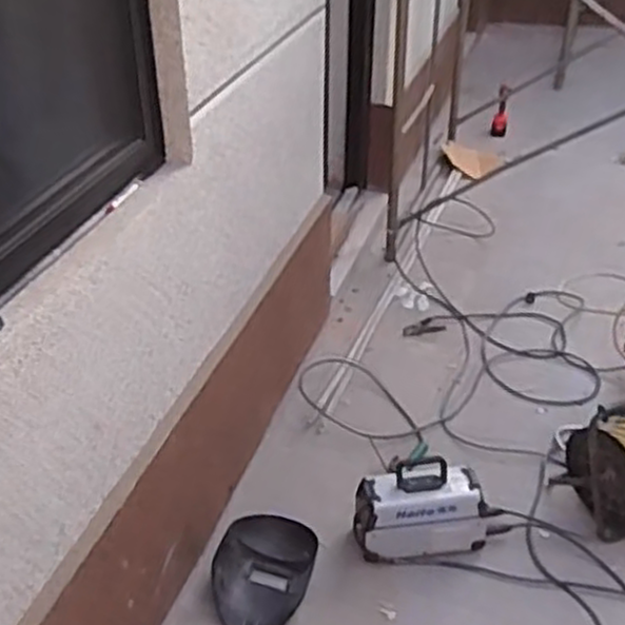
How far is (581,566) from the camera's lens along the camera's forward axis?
6.463ft

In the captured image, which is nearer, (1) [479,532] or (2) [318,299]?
(1) [479,532]

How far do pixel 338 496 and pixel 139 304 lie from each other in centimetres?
89.9

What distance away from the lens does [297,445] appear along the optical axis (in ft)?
7.609

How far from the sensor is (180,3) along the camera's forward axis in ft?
4.937

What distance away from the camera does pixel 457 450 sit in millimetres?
2301

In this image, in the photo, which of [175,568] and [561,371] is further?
[561,371]

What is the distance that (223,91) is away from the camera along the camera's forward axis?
1747 mm

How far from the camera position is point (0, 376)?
112.6 centimetres

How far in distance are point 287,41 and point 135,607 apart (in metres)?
1.424

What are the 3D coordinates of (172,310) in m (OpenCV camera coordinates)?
(-0.309, -0.003, 1.691)

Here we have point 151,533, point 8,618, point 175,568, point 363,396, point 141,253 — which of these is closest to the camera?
point 8,618

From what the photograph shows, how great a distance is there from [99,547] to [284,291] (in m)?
1.035

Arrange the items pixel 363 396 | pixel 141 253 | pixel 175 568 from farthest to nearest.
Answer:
1. pixel 363 396
2. pixel 175 568
3. pixel 141 253

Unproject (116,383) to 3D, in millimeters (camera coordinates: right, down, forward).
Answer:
(-381, 138, 1478)

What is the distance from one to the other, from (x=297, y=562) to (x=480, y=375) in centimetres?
100.2

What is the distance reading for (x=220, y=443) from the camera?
6.652 feet

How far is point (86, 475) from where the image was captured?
1.410 metres

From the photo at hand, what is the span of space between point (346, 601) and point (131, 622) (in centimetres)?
53.5

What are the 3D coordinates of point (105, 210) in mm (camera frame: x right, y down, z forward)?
(-394, -192, 1466)

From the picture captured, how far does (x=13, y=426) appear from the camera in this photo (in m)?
1.171

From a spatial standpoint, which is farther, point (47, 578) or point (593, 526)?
point (593, 526)

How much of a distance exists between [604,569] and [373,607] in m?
0.567
